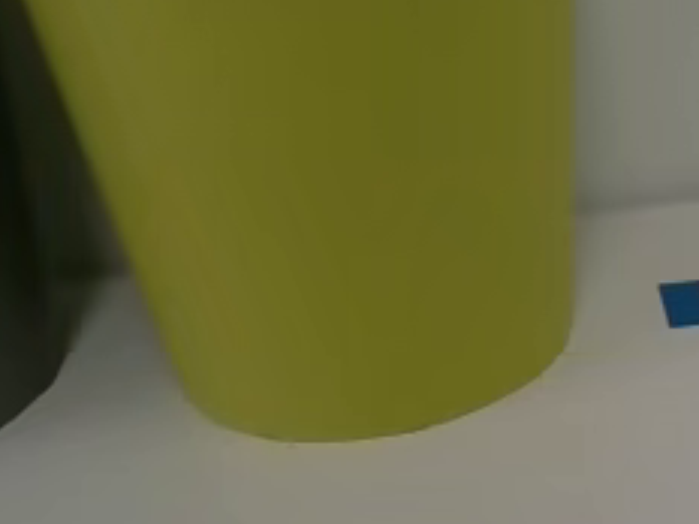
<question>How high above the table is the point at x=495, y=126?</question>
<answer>Its height is 10.1 cm.</answer>
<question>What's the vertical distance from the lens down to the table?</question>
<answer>The camera is at 21.9 cm.</answer>
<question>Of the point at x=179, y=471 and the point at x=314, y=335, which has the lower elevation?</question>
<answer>The point at x=179, y=471 is lower.</answer>
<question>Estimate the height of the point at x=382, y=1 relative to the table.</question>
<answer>It's 14.7 cm up.</answer>
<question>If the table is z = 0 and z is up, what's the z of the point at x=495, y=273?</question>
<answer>It's 5.0 cm up.</answer>
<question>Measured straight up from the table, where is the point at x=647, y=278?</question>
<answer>It's 0.0 cm up.</answer>
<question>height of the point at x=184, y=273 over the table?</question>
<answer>Its height is 6.5 cm.</answer>
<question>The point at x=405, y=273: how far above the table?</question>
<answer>Its height is 6.1 cm.</answer>
